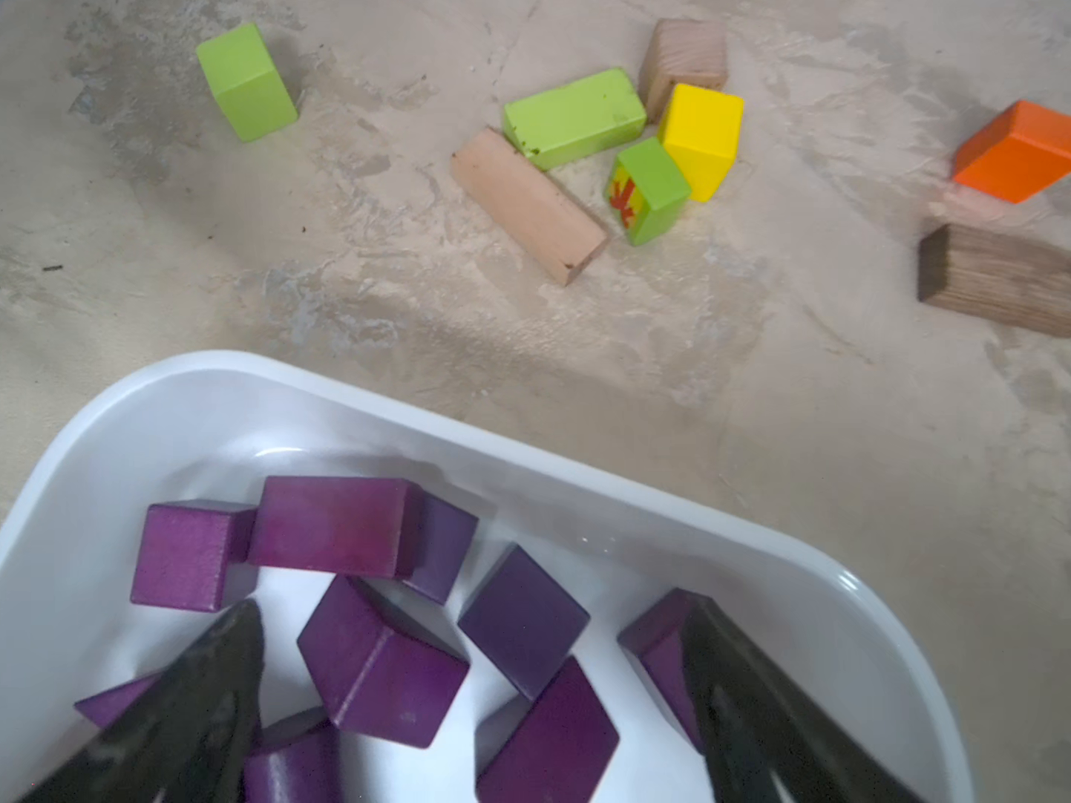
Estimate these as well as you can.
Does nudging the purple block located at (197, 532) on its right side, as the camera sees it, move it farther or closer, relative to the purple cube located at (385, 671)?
farther
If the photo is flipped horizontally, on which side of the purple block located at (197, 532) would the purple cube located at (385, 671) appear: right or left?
left
